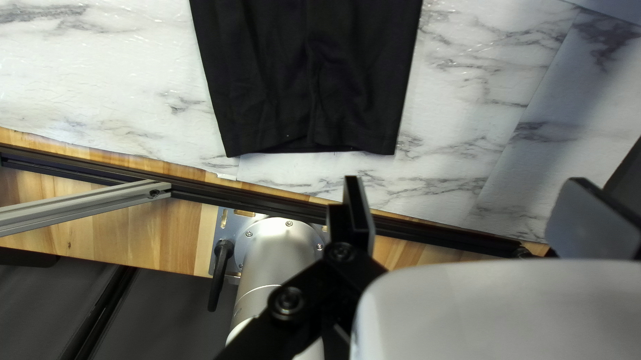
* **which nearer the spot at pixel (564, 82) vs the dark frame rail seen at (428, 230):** spot at pixel (564, 82)
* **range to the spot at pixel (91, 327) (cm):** 77.4
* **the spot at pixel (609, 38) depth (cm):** 37.0
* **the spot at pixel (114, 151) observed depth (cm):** 41.5
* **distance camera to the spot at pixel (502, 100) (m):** 0.398
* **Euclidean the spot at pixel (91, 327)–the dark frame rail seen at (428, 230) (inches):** 29.6
